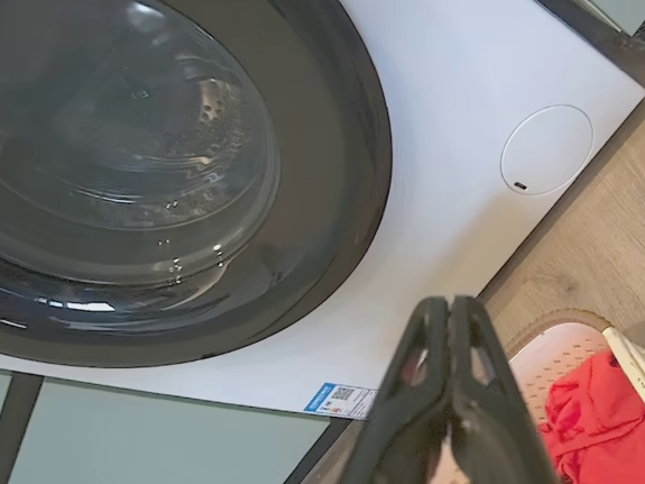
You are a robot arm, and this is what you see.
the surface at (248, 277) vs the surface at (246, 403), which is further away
the surface at (246, 403)
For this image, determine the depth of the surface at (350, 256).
23.0 inches
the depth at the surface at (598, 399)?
17.2 inches
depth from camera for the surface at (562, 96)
21.1 inches
